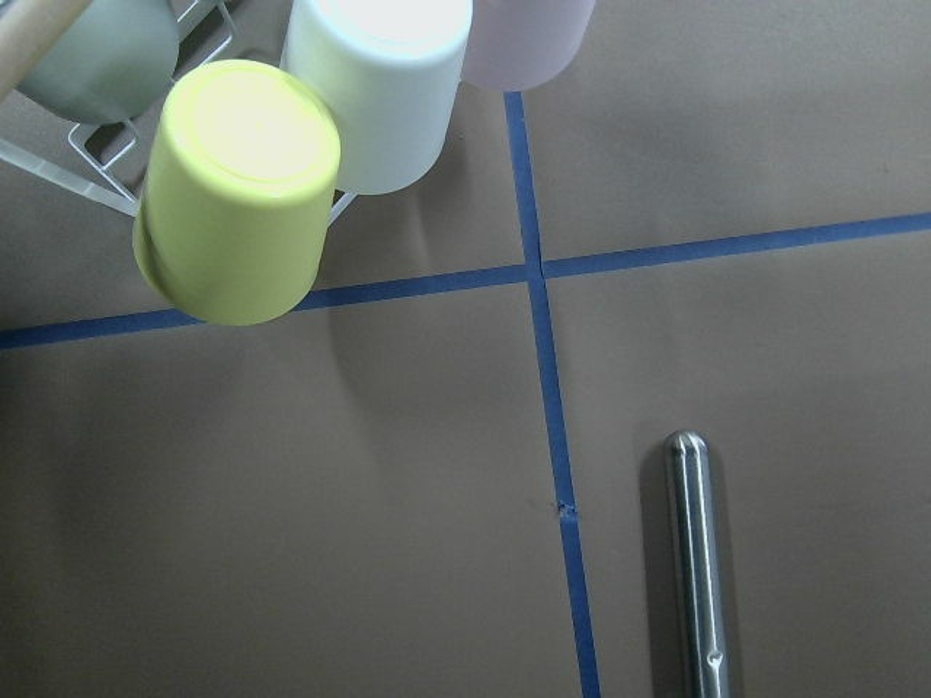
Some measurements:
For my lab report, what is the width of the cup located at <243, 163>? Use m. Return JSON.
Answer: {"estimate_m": 0.061}
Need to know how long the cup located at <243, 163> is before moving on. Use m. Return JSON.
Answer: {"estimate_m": 0.098}
